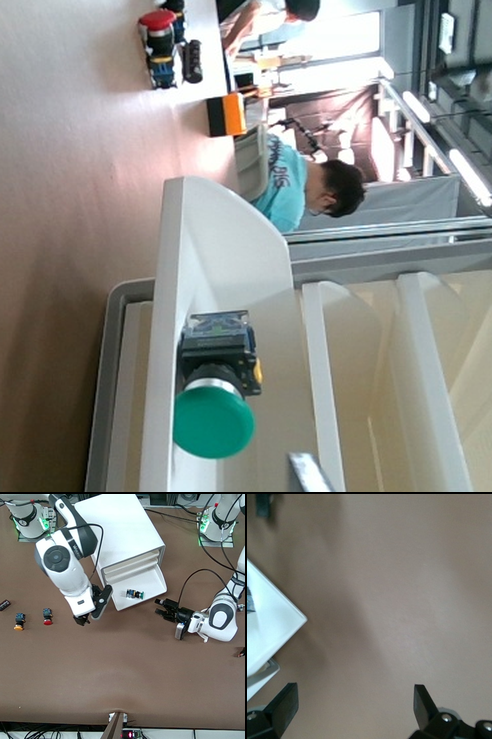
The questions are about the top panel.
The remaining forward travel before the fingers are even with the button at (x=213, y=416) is 6 cm.
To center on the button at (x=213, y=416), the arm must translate right.
